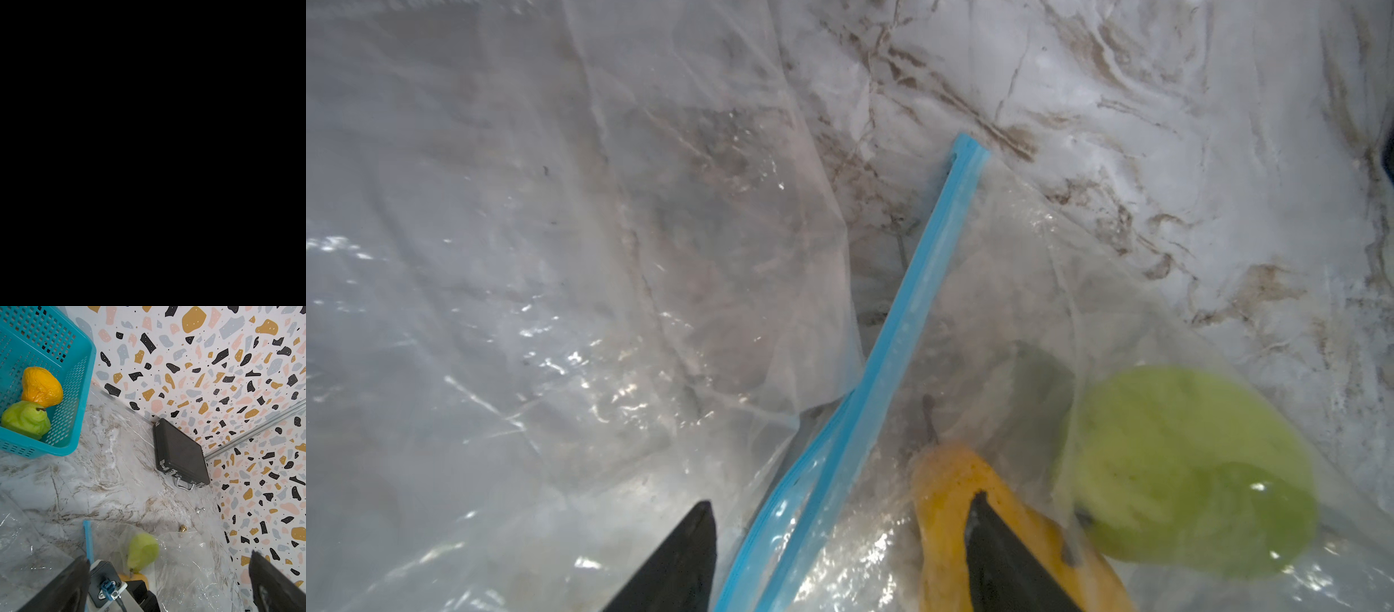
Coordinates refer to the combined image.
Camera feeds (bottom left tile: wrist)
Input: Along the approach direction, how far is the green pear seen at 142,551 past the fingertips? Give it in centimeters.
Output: 19.4 cm
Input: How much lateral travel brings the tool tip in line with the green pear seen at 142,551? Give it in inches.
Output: 2.3 in left
